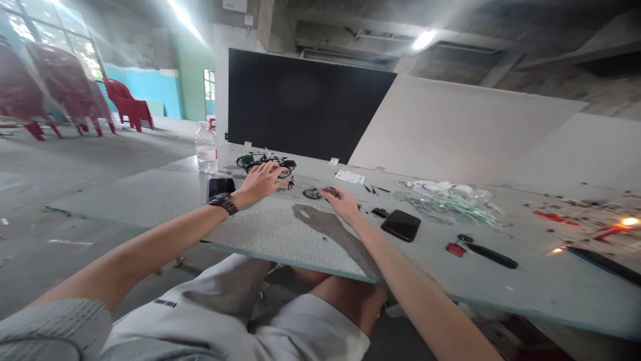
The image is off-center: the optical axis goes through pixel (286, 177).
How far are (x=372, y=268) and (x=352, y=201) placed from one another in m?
0.18

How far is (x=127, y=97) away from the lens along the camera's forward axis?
2.71m

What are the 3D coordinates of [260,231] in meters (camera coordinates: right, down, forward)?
(-0.058, 0.160, 0.347)

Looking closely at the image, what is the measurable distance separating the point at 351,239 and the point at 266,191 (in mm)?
253

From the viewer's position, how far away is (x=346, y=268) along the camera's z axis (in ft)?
0.97

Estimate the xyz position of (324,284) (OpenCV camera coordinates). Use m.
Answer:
(0.103, 0.375, 0.410)

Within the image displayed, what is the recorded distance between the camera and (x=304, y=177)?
678mm

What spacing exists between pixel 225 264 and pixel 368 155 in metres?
0.97

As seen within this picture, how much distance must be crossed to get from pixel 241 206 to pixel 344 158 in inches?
31.96

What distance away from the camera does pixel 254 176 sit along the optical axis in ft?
1.27

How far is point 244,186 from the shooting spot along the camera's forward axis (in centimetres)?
37.7

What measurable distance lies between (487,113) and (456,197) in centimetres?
70.8

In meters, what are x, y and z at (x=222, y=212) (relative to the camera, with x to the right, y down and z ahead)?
(-0.131, 0.095, 0.322)

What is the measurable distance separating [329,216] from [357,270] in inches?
6.76

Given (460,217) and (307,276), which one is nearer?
(307,276)

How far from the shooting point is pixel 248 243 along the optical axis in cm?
31.2

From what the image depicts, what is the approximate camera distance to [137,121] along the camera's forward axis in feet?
10.51

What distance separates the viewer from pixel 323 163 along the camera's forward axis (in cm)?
93.0

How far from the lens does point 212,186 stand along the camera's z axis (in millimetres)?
633
